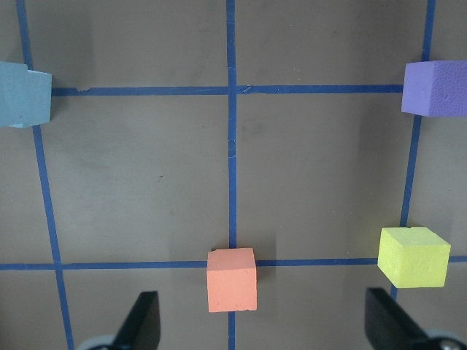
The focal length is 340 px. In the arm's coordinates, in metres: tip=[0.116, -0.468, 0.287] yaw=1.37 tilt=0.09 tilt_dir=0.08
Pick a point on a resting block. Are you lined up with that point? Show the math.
Resting block: pixel (414, 254)
Spot straight below the gripper: (239, 177)
Offset right in the image: about 0.211 m
Offset up in the image: about -0.094 m
Image right, in the arm's axes = (cos(yaw), sin(yaw)) = (cos(1.37), sin(1.37)) = (0.199, 0.980)
Image up, in the arm's axes = (-sin(yaw), cos(yaw)) = (-0.980, 0.199)
Move = offset right * image right + offset up * image up = 0.211 * (0.199, 0.980) + (-0.094) * (-0.980, 0.199) = (0.134, 0.188) m
Goal = tip + move = (0.116, -0.468) + (0.134, 0.188) = (0.250, -0.280) m
Length of the move = sqrt(0.134^2 + 0.188^2) = 0.231 m
Lined up (within 0.02 m)? 0.231 >= 0.02, so no
